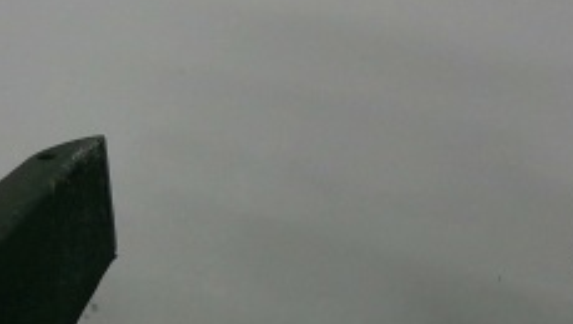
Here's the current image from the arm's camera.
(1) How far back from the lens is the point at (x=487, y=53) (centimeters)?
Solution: 16.3 cm.
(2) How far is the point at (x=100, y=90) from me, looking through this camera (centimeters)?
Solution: 15.2 cm.
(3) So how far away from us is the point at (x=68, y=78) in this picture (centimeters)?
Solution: 15.4 cm.
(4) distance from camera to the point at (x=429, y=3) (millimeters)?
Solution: 172 mm.
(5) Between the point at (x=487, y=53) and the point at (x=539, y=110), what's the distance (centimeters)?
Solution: 2.4 cm.
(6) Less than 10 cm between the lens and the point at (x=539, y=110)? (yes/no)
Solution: No.
